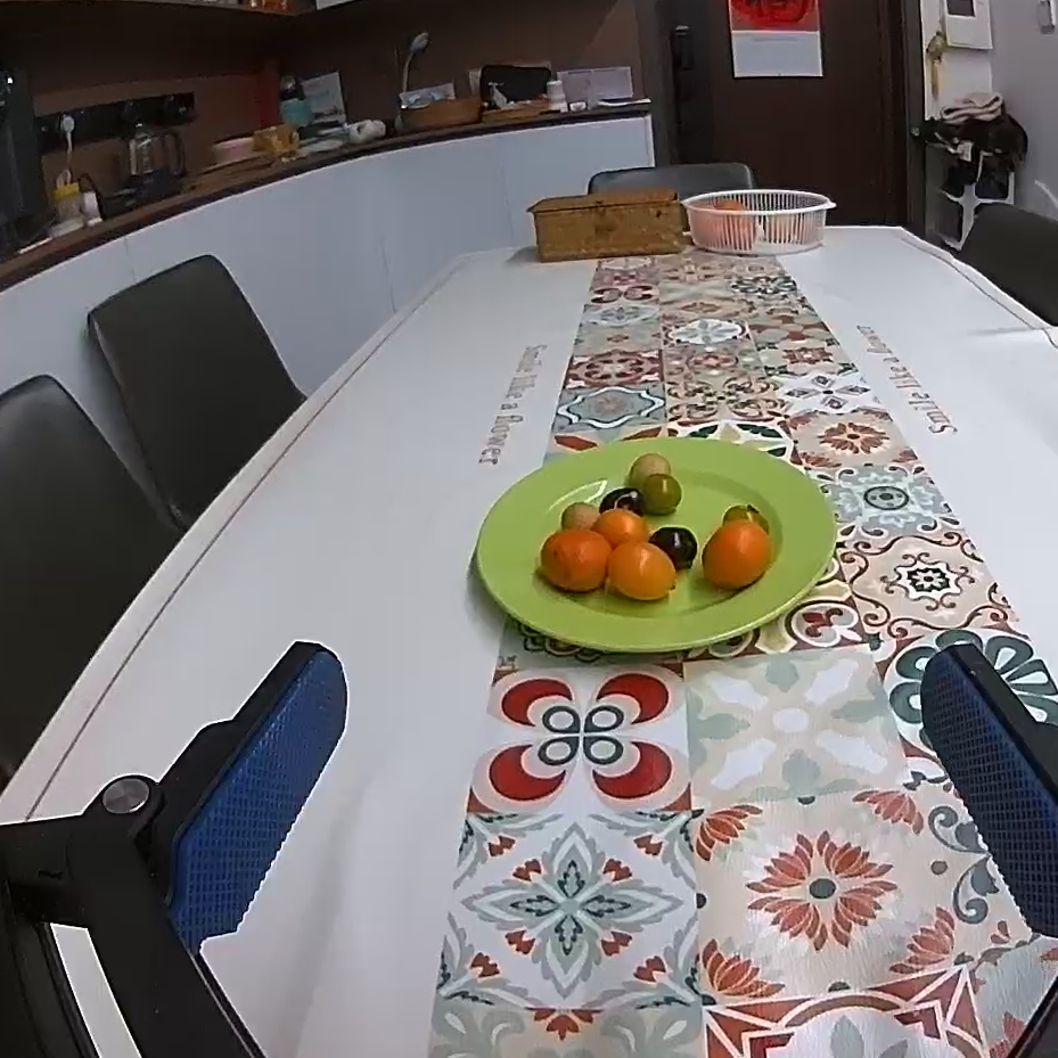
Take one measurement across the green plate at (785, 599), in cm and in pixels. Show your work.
Actual span ≈ 21.7 cm
Opposite edges: (473, 557), (836, 534)
Span in pixels = √((836 - 473)² + (557 - 534)²) = 364 px
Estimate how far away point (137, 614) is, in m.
0.398
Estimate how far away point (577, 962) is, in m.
0.210
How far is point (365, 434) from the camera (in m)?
0.633
